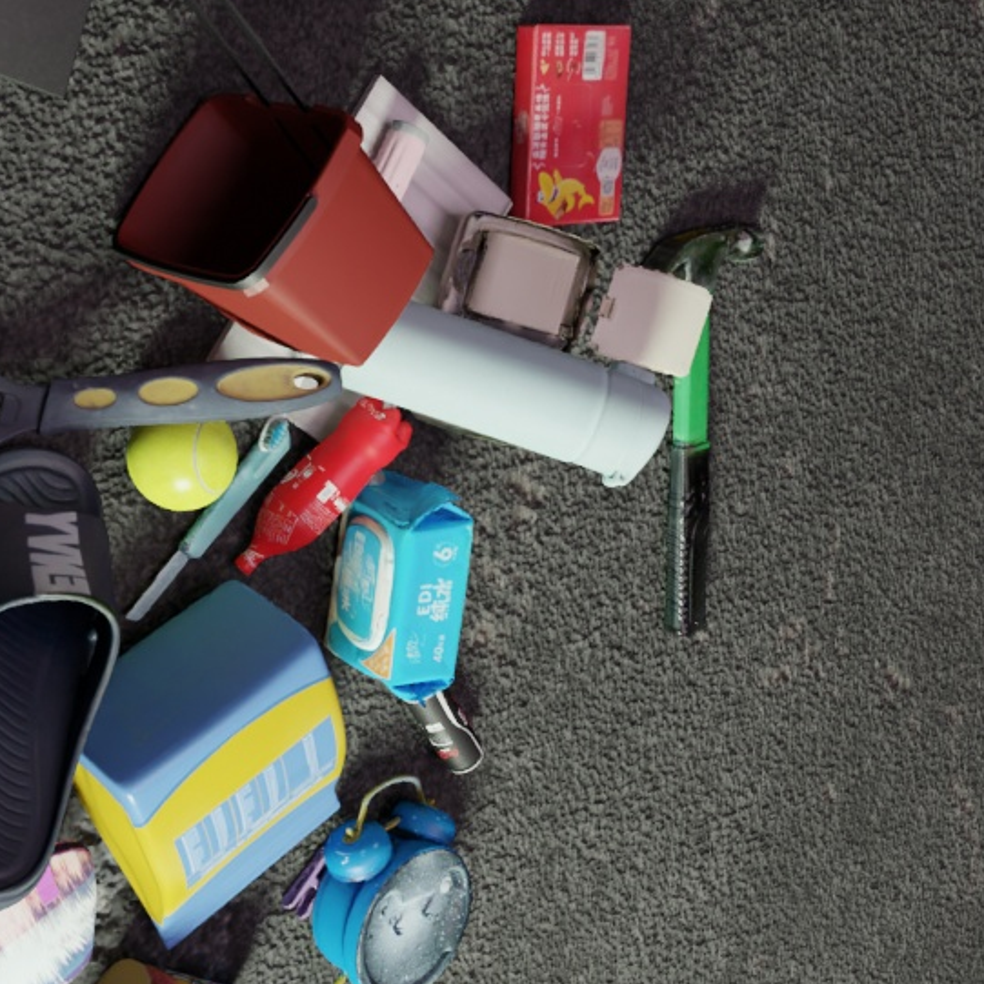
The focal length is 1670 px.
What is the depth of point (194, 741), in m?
1.000
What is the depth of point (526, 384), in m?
1.014
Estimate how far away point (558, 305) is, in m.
1.075
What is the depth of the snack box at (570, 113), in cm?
113.4
